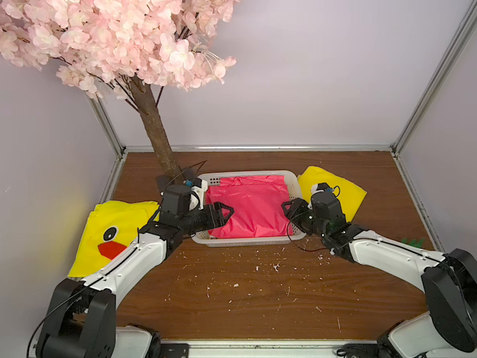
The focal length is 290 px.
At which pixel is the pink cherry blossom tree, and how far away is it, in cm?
(146, 22), 51.2 cm
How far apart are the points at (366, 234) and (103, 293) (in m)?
0.52
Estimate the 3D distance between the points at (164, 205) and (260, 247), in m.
0.40
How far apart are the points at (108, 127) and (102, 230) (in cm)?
41.5
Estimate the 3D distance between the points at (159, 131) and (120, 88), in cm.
18.9
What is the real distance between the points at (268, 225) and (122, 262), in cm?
46.4
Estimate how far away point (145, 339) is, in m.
0.64
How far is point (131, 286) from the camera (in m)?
0.52
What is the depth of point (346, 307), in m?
0.84
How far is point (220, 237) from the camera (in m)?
0.88
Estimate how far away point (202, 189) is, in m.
0.81
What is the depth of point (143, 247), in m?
0.57
